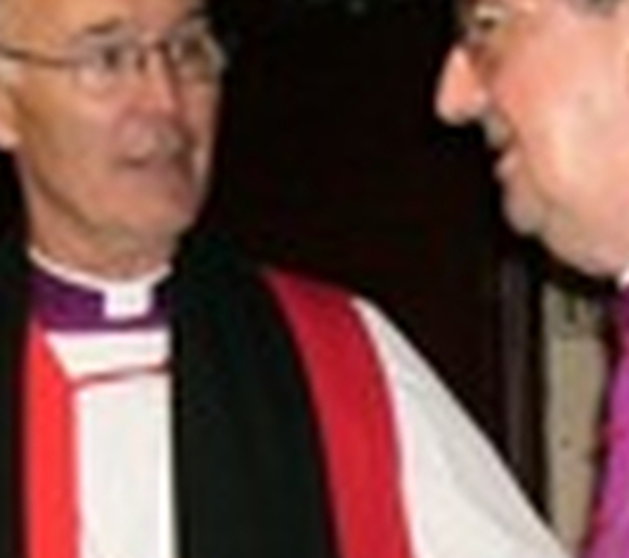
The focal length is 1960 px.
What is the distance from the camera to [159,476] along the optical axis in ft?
7.76

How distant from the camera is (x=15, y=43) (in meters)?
2.37

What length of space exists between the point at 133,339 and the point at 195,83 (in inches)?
12.6

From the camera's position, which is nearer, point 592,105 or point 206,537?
point 592,105

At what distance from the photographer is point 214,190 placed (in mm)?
4640

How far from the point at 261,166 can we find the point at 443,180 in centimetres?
61

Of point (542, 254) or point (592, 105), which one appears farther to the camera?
point (542, 254)

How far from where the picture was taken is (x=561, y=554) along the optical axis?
2.28 meters

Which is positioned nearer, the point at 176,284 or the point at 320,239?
the point at 176,284

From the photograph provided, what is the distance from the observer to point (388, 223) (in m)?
4.18

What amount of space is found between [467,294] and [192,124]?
1.72 metres

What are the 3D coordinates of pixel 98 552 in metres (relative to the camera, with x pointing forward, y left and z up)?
(2.31, 0.26, -0.32)

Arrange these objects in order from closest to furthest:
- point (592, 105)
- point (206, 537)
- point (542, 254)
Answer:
point (592, 105) → point (206, 537) → point (542, 254)

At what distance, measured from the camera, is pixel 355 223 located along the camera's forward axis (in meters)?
4.26

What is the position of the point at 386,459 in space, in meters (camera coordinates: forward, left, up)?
(2.30, -0.08, -0.21)

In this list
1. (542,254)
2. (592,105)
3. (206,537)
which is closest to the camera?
(592,105)

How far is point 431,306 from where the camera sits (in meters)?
4.05

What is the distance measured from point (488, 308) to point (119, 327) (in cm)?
157

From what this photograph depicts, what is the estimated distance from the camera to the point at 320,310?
2434 millimetres

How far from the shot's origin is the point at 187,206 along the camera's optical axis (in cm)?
229

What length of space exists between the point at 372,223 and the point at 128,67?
1.94 meters

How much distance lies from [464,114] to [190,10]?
2.36 feet

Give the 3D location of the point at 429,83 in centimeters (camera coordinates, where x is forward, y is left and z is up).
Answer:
(410, -24, 40)
